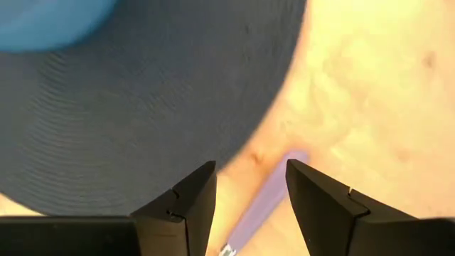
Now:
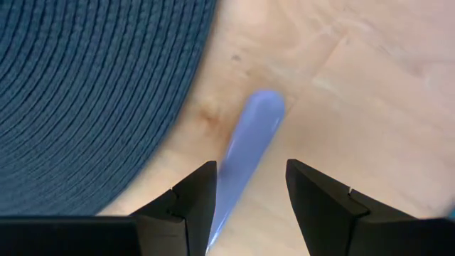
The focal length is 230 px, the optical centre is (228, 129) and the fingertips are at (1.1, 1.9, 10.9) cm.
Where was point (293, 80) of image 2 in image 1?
[317, 147]
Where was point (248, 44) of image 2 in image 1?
[291, 118]
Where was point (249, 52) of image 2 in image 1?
[291, 123]
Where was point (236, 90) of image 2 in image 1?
[278, 145]
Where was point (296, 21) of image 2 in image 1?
[324, 111]
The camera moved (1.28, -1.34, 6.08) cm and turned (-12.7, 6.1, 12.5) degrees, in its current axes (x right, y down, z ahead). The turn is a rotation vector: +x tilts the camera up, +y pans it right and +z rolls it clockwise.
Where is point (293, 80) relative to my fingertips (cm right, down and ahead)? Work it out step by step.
Same point in image 1: (317, 147)
Lens distortion: small
With the camera's turn undone = (317, 147) rotated by (12.7, -6.1, -12.5) degrees = (287, 80)
Shift in x = 287 - 293 = -6 px, too small to triangulate
Estimated depth ≈ 10.8 cm
Right of the camera = (x - centre x) · depth / focal length = (293 - 228) · 10.8 / 230 = 3.1 cm
Down from the camera = (y - centre y) · depth / focal length = (80 - 129) · 10.8 / 230 = -2.3 cm
Offset = (right, down, depth) - fingertips = (3.1, -2.3, 10.8) - (1.1, 1.9, 10.9) = (2.0, -4.2, -0.1) cm
Between the fingers? no
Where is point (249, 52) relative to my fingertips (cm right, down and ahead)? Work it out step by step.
Same point in image 1: (291, 123)
Lens distortion: small
With the camera's turn undone = (291, 123) rotated by (12.7, -6.1, -12.5) degrees = (259, 61)
Shift in x = 259 - 249 = 10 px
Pixels from centre = 259 - 228 = 31 px
Depth = (focal length · move right - pixels from centre · move ahead) / shift = (230 · 1.28 - 31 · 6.08) / 10 = (294.4 - 188.48) / 10 = 105.92 / 10 = 10.6 cm
Right of the camera = (x - centre x) · depth / focal length = (249 - 228) · 10.6 / 230 = 1.0 cm
Down from the camera = (y - centre y) · depth / focal length = (52 - 129) · 10.6 / 230 = -3.5 cm
Offset = (right, down, depth) - fingertips = (1.0, -3.5, 10.6) - (1.1, 1.9, 10.9) = (-0.1, -5.4, -0.3) cm
Between the fingers? no
